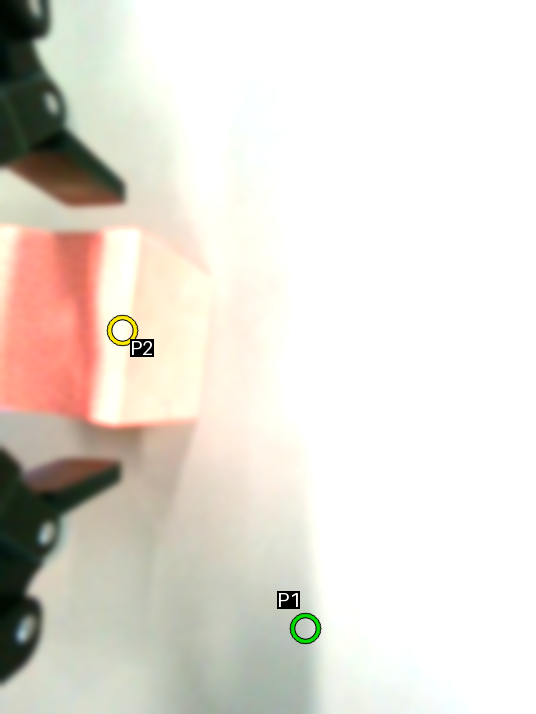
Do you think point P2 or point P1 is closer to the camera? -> Point P2.
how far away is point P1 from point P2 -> Approximately 0.131 metres.
